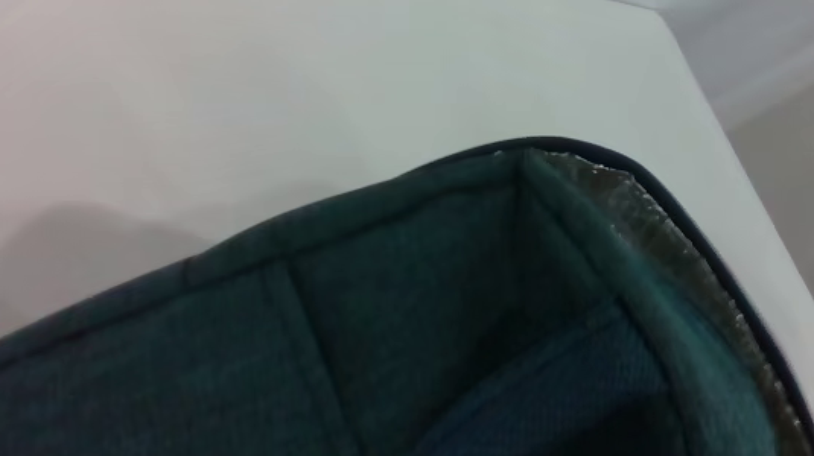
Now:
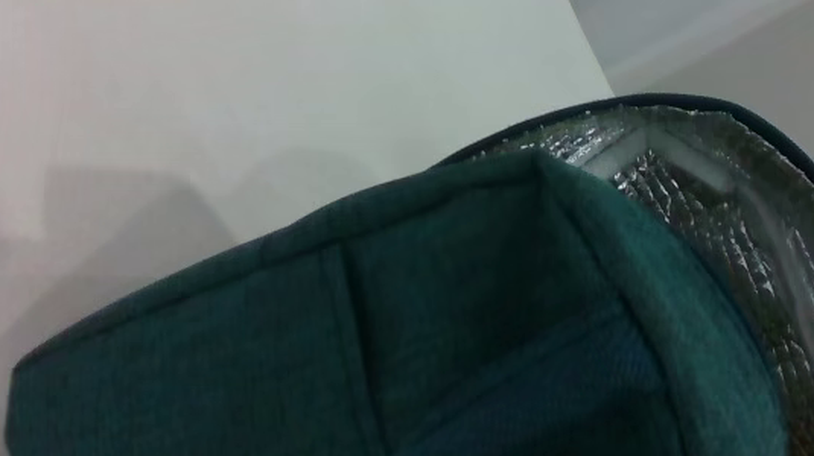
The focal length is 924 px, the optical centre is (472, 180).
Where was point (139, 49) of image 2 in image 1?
[292, 121]
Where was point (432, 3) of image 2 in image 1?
[543, 55]
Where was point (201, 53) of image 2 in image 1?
[342, 121]
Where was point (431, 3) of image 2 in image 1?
[542, 55]
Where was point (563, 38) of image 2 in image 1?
[670, 77]
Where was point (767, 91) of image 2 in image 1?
out of view
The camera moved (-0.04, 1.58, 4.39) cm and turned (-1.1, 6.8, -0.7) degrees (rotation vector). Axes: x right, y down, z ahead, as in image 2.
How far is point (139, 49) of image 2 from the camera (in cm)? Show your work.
In image 1: (292, 121)
Lens distortion: small
Corrected for the turn = (292, 121) rotated by (1.1, -6.8, 0.7) degrees = (175, 98)
Disparity in y = 98 - 49 = 49 px
Pixels from centre = 98 - 180 = -82 px
Depth = (focal length * move down - pixels from centre * move ahead) / disparity = (924 * 1.58 - (-82) * 4.39) / 49 = (1459.92 - (-359.98)) / 49 = 1819.9 / 49 = 37.1 cm
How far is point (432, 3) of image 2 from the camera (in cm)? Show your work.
In image 1: (543, 55)
Lens distortion: small
Corrected for the turn = (543, 55) rotated by (1.1, -6.8, 0.7) degrees = (435, 37)
Disparity in y = 37 - 3 = 34 px
Pixels from centre = 37 - 180 = -143 px
Depth = (focal length * move down - pixels from centre * move ahead) / disparity = (924 * 1.58 - (-143) * 4.39) / 34 = (1459.92 - (-627.77)) / 34 = 2087.69 / 34 = 61.4 cm
